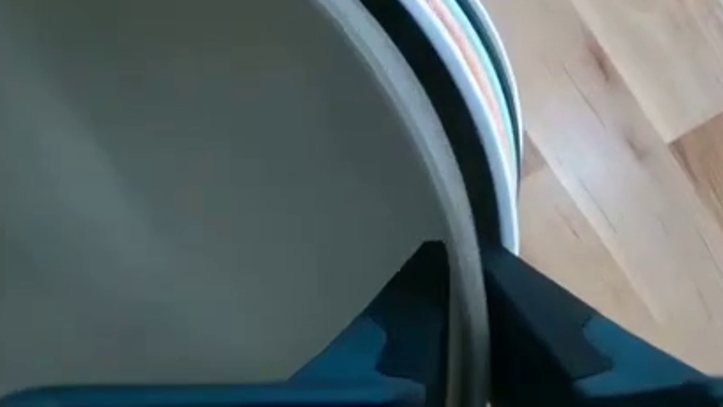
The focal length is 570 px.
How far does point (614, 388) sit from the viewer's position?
0.056m

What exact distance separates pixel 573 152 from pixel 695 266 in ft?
0.245

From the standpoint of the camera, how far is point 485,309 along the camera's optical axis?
8.8 cm

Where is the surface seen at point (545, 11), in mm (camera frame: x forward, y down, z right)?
(221, -77, 74)

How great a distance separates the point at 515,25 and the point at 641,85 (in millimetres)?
56

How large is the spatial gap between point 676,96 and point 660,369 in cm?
19.4

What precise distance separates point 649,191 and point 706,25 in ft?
0.231

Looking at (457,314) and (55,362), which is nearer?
(457,314)

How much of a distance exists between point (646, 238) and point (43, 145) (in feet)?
0.743

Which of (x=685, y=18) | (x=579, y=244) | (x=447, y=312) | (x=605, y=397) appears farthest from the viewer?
(x=579, y=244)

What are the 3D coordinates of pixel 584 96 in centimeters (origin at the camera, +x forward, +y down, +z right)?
(22.8, -4.4, 9.2)

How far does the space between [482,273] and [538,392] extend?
26 mm

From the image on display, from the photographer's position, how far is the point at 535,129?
0.239m

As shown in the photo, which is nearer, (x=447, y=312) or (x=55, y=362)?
(x=447, y=312)

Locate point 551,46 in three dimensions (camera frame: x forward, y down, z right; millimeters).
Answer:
(225, -64, 77)

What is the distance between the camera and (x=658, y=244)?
0.796 feet

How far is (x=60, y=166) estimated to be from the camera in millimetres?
130

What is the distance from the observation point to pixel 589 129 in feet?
0.763

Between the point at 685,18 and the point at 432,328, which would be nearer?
the point at 432,328

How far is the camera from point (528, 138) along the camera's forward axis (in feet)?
0.793

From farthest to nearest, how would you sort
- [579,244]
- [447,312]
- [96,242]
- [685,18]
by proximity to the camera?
[579,244]
[685,18]
[96,242]
[447,312]

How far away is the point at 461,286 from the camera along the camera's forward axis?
0.280 feet

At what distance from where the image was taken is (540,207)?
9.88 inches
